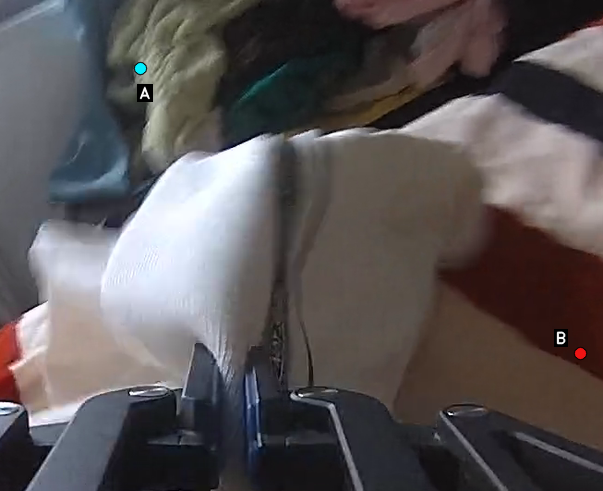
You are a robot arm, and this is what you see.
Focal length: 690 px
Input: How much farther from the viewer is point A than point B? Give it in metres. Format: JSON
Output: {"estimate_m": 0.96}
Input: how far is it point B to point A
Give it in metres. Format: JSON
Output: {"estimate_m": 1.16}
